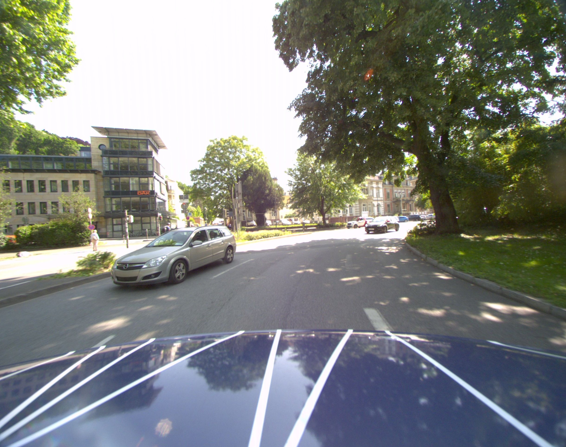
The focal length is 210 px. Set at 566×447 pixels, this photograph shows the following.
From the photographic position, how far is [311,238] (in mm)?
18383

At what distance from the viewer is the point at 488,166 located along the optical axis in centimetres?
1380

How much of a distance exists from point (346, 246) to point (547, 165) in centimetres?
833

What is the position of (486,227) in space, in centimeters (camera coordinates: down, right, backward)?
(25, 1261, -1332)

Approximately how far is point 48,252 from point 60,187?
67.2 ft

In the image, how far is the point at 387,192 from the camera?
62914 mm

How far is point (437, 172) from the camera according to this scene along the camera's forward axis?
10.6 metres

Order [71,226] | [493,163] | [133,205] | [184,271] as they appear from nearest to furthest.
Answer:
[184,271], [493,163], [71,226], [133,205]

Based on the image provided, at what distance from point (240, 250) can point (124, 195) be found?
3214cm

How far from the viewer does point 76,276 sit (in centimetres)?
706

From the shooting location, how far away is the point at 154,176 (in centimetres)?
3578

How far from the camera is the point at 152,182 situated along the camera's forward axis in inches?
1505

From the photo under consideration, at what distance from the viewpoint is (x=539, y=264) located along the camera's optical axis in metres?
5.68

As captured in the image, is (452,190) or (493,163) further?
(493,163)

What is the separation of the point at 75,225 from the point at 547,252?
3448 cm

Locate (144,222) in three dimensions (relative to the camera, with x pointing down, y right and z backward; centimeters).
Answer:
(-16, -2461, -3700)

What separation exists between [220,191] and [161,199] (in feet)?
45.7

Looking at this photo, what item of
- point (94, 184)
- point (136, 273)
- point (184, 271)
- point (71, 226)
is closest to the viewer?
point (136, 273)

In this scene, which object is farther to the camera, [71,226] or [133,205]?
[133,205]

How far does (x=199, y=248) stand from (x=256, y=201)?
1354 inches

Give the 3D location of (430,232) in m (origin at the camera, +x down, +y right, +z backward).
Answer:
(0.52, 8.21, -11.86)

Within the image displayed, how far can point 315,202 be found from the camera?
3384 centimetres

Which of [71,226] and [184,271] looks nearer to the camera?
[184,271]
